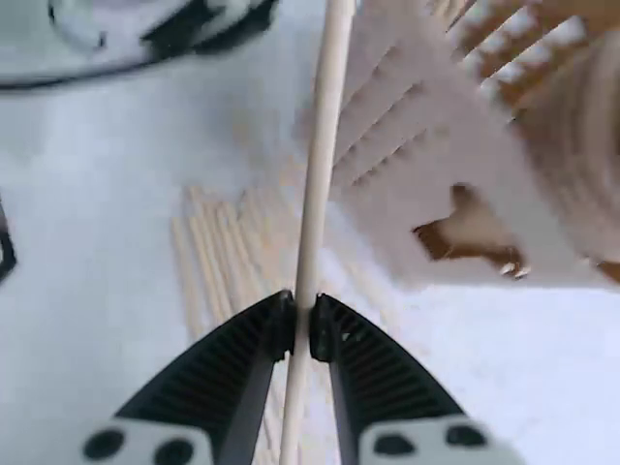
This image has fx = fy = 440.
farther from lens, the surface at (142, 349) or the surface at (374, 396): The surface at (142, 349)
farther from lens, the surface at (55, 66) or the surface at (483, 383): The surface at (483, 383)
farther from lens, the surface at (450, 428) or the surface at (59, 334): The surface at (59, 334)
